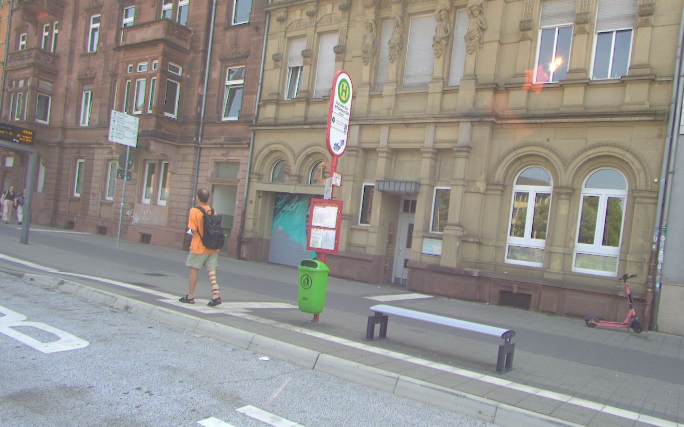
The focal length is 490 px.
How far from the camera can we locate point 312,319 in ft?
25.0

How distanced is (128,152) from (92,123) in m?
4.97

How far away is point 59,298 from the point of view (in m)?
7.87

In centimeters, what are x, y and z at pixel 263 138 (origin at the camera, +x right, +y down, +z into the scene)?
(-281, -260, 1863)

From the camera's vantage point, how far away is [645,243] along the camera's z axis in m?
10.8

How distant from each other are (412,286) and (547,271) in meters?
3.70

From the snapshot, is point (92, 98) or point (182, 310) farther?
point (92, 98)

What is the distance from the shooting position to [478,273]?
12.6m

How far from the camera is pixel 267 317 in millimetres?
7251

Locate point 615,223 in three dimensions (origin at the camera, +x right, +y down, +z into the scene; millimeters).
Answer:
(10617, 366, 18246)

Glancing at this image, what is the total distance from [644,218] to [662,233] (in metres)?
0.51

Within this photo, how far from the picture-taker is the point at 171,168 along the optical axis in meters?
21.1

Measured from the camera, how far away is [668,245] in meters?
10.5

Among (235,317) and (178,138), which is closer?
(235,317)

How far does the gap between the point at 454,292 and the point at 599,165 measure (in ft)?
15.7

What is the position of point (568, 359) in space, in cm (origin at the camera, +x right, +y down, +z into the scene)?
(325, 201, 670)

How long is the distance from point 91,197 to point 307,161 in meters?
13.6

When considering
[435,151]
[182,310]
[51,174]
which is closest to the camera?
[182,310]

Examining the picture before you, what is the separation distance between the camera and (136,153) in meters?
22.8

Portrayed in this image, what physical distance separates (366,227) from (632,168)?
7.38m

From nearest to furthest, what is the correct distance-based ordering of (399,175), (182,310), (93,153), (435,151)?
(182,310) → (435,151) → (399,175) → (93,153)

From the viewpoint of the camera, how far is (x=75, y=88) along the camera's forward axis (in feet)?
89.8

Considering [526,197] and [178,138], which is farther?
[178,138]
